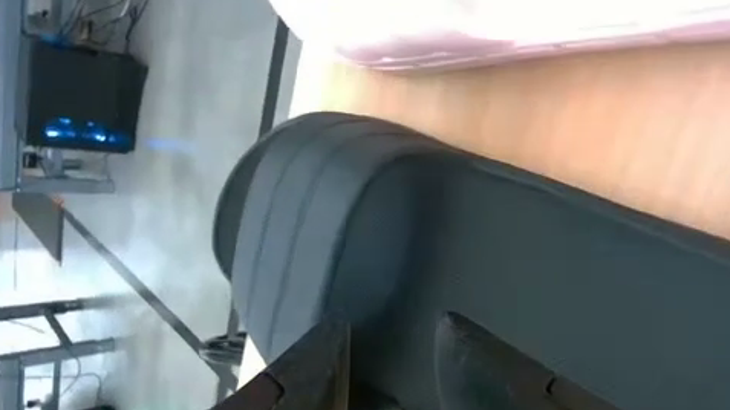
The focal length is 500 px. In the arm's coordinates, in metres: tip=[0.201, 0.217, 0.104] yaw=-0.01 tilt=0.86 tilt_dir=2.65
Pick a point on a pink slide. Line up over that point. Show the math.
Pink slide: at (493, 29)
Going straight down, the gripper lands at: (513, 311)
Error right in the picture ≈ 0.002 m
Error up in the picture ≈ 0.078 m
Picture right, in the arm's axes = (cos(yaw), sin(yaw)) = (cos(-0.01), sin(-0.01)) = (1.000, -0.010)
Picture up, in the arm's axes = (-sin(yaw), cos(yaw)) = (0.010, 1.000)
Move = error right · picture right + error up · picture up = 0.002 · (1.000, -0.010) + 0.078 · (0.010, 1.000) = (0.003, 0.078) m
New position = tip + move = (0.201, 0.217) + (0.003, 0.078) = (0.204, 0.295) m
Length of the move = √(0.003² + 0.078²) = 0.078 m
Lined up to begin with (within 0.02 m)? 0.078 ≥ 0.02, so no
